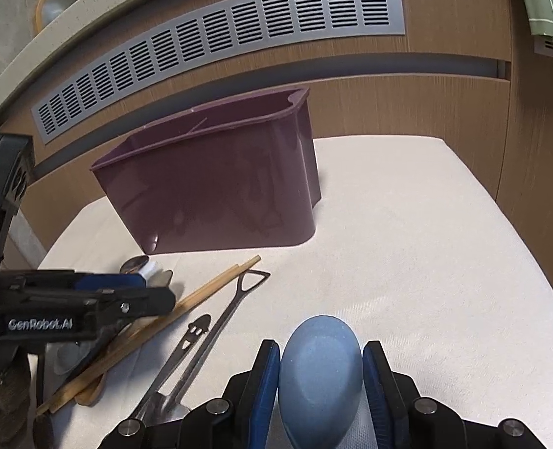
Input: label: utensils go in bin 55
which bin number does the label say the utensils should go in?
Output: bin 55
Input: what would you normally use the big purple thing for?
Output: it's a bin for holding or storing things.
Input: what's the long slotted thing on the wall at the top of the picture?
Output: a grey vent
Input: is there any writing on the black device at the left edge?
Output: yes, there is
Input: Estimate the true distance between the point at 270,384 and the point at 320,380. (in inches) Return JSON.
Output: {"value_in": 0.8}
